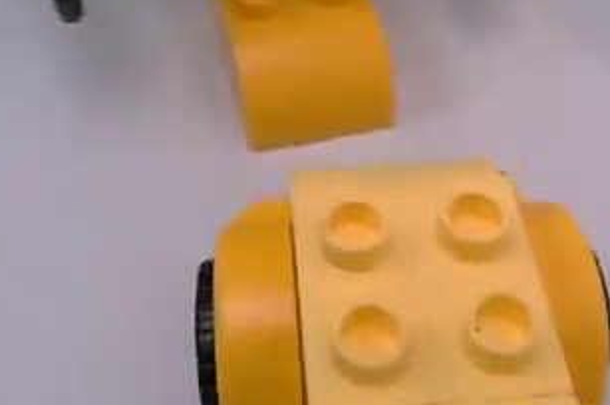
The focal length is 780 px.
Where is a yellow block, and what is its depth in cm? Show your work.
Location: (301, 22)
Edge pixels: (231, 52), (376, 17)
Size in pixels = sqrt((376 - 231)^2 + (52 - 17)^2) = 149 px
Actual size ≈ 3.2 cm
Depth = focal length * actual size / size in pixels = 780 * 3.2 / 149 = 16.8 cm
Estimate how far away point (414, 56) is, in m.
0.186
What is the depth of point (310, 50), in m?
0.163
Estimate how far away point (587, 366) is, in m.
0.110
